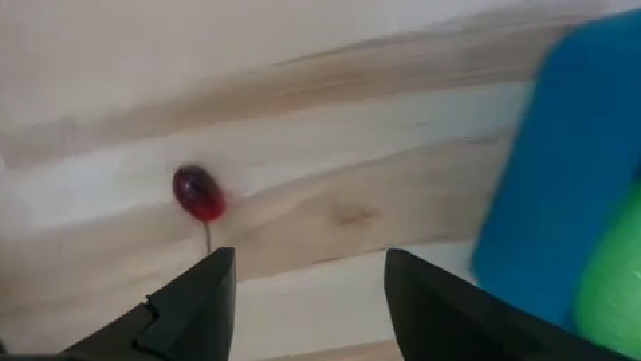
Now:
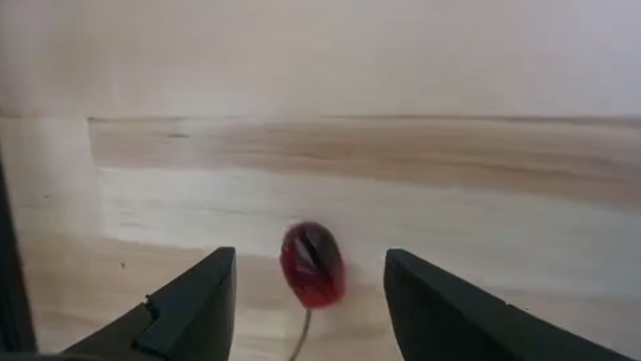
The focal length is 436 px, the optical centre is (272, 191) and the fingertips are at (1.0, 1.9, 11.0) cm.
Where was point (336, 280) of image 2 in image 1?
[218, 201]
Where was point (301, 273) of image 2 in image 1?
[190, 201]
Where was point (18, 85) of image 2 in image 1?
out of view
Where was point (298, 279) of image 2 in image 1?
[190, 207]
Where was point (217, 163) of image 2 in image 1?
[111, 143]
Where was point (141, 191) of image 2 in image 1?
[56, 183]
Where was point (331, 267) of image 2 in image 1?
[212, 192]
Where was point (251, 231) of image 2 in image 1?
[149, 187]
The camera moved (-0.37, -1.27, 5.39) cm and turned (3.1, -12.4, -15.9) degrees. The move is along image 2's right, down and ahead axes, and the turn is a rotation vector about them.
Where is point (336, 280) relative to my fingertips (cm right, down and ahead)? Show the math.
Same point in image 1: (218, 201)
Lens distortion: small
Corrected for the turn = (218, 201) rotated by (-3.1, 12.4, 15.9) degrees = (308, 222)
Parallax in y = 222 - 280 = -58 px
Pixels from centre = 222 - 191 = 31 px
Depth = (focal length · move down - pixels from centre · move ahead) / parallax = (436 · (-1.27) - 31 · 5.39) / (-58) = (-553.72 - 167.09) / (-58) = -720.81 / (-58) = 12.4 cm
Right of the camera = (x - centre x) · depth / focal length = (336 - 272) · 12.4 / 436 = 1.8 cm
Down from the camera = (y - centre y) · depth / focal length = (280 - 191) · 12.4 / 436 = 2.5 cm
From the fingertips = (right, down, depth) - fingertips = (1.8, 2.5, 12.4) - (1.0, 1.9, 11.0) = (0.8, 0.6, 1.4) cm
Between the fingers? maybe
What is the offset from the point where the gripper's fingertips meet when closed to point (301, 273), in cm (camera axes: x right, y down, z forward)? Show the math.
Same point in image 1: (190, 201)
Lens distortion: small
Corrected for the turn = (190, 201) rotated by (-3.1, 12.4, 15.9) degrees = (281, 214)
Parallax in y = 214 - 273 = -59 px
Pixels from centre = 214 - 191 = 23 px
Depth = (focal length · move down - pixels from centre · move ahead) / parallax = (436 · (-1.27) - 23 · 5.39) / (-59) = (-553.72 - 123.97) / (-59) = -677.69 / (-59) = 11.5 cm
Right of the camera = (x - centre x) · depth / focal length = (301 - 272) · 11.5 / 436 = 0.8 cm
Down from the camera = (y - centre y) · depth / focal length = (273 - 191) · 11.5 / 436 = 2.2 cm
From the fingertips = (right, down, depth) - fingertips = (0.8, 2.2, 11.5) - (1.0, 1.9, 11.0) = (-0.2, 0.3, 0.5) cm
Between the fingers? yes
